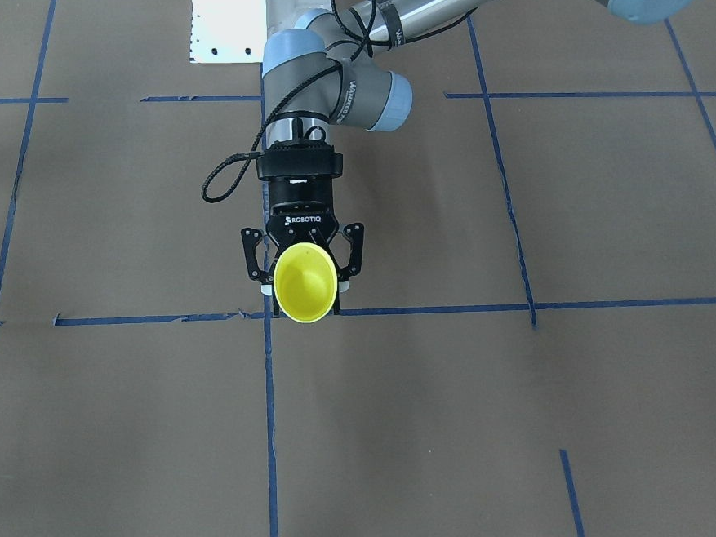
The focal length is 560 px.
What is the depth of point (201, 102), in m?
0.988
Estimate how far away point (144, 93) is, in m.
0.986
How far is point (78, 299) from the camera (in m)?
0.831
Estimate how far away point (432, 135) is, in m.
0.978
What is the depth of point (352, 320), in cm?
83.8
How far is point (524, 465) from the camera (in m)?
0.757
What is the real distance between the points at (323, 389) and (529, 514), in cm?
30.9
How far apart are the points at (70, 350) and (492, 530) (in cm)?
62.2
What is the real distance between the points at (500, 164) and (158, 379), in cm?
65.4
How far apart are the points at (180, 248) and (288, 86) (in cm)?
34.9
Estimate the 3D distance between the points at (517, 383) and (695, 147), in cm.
56.5
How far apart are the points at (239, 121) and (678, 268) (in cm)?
75.2
